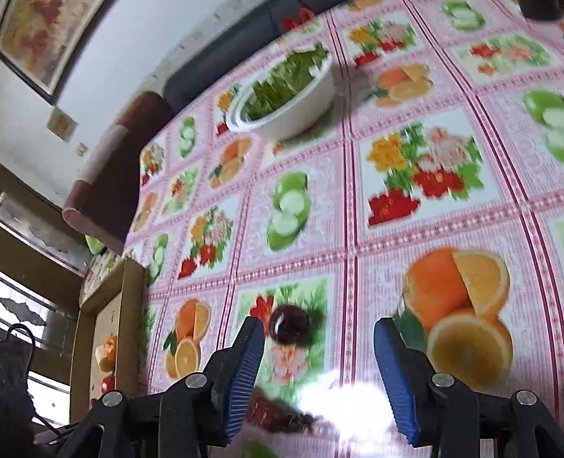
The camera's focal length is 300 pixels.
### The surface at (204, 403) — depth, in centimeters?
Approx. 7.2 cm

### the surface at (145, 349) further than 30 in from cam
Nope

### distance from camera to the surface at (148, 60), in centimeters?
Approx. 155.3 cm

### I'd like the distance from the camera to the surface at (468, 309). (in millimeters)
Approx. 133 mm

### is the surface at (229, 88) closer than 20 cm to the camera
Nope

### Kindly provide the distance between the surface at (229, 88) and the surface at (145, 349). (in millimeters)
Approx. 427 mm

